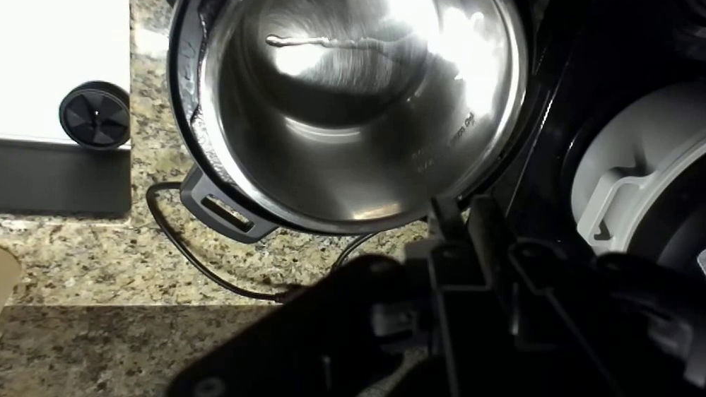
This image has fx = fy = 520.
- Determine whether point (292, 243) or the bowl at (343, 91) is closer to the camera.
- the bowl at (343, 91)
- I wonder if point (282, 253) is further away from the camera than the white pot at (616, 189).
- yes
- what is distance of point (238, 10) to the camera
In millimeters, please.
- 274 millimeters
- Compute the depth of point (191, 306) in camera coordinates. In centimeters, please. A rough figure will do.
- 65 centimeters
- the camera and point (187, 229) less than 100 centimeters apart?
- yes
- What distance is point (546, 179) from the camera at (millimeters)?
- 585 millimeters
